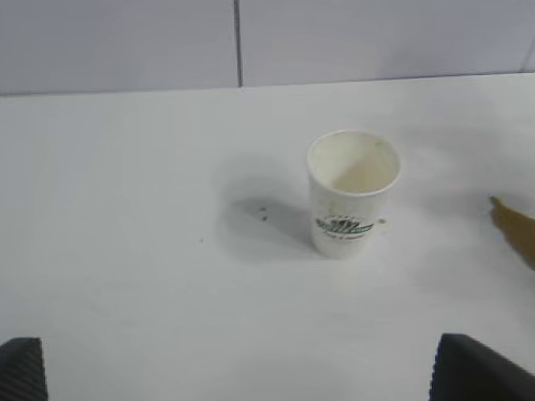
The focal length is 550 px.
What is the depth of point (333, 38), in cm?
73.9
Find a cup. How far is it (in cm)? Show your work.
Location: (352, 166)
Edges: (353, 131), (353, 255)
Size in pixels = 255 - 131 = 124 px
Physical size ≈ 12.5 cm
Depth = focal length × physical size / size in pixels = 550 × 12.5 / 124 = 55.4 cm
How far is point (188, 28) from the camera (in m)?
0.723
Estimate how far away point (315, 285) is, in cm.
56.6
